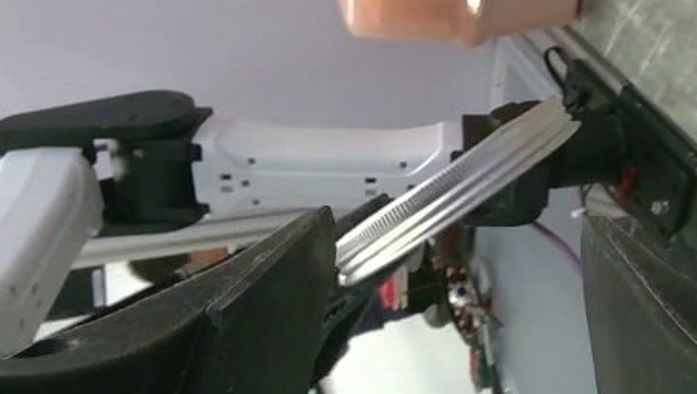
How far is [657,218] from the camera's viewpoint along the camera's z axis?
482 millimetres

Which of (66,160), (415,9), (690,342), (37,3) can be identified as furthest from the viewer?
(37,3)

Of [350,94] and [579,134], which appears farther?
[350,94]

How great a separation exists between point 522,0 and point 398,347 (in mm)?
2356

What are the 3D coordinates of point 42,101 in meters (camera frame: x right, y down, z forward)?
(-0.328, -0.107, 0.798)

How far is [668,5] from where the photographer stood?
442 millimetres

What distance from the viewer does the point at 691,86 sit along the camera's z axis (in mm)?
431

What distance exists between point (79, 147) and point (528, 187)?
0.31 meters

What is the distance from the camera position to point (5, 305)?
37.6 cm

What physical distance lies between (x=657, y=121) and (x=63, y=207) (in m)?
0.41

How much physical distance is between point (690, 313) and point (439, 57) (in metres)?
0.73

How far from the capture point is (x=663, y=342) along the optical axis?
75 millimetres

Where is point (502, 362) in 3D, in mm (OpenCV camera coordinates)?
(217, 232, 932)

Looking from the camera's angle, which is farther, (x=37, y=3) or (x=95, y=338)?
(x=37, y=3)

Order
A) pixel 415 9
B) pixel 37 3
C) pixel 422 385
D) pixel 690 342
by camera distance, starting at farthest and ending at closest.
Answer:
pixel 422 385
pixel 37 3
pixel 415 9
pixel 690 342

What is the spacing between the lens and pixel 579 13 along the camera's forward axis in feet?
1.90

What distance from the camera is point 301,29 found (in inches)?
29.57

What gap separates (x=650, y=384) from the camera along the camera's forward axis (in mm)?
82

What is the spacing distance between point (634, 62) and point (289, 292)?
466 mm

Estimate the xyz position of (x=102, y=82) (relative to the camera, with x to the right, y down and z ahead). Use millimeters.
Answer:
(-264, -128, 785)

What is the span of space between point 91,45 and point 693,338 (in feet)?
2.53

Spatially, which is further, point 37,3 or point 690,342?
point 37,3

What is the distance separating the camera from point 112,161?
503 millimetres
